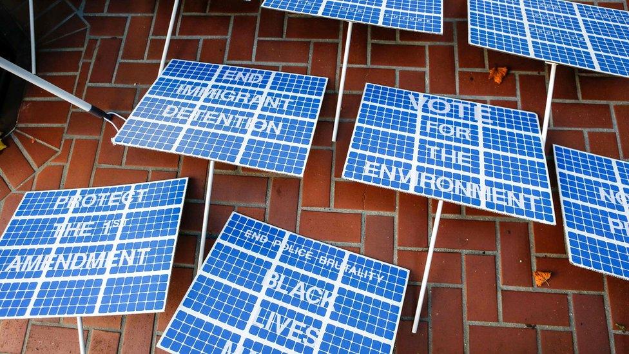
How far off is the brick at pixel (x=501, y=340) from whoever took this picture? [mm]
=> 1439 mm
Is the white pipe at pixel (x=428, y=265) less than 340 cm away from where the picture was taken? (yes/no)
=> Yes
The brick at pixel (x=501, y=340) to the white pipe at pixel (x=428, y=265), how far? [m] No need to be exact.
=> 0.32 m
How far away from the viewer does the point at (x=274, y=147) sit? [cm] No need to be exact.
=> 144 cm
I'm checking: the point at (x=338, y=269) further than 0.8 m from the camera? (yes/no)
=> Yes
